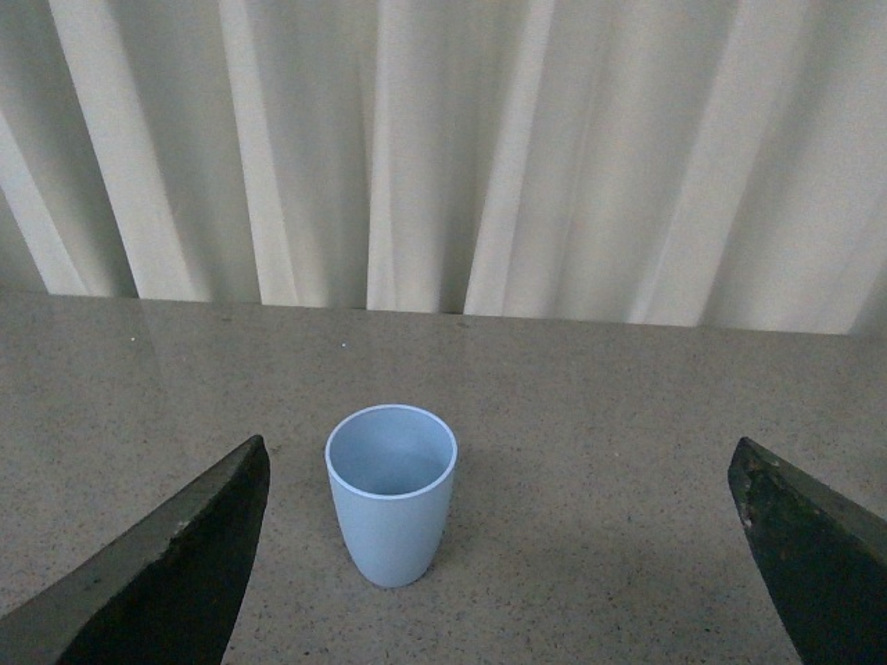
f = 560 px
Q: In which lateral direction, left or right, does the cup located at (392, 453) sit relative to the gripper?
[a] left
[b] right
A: [a]
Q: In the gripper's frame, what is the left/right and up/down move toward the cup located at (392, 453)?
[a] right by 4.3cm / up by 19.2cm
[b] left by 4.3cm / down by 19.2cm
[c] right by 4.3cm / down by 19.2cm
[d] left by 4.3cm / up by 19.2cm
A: [b]
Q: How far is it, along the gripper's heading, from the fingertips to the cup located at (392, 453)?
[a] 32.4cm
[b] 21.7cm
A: [b]
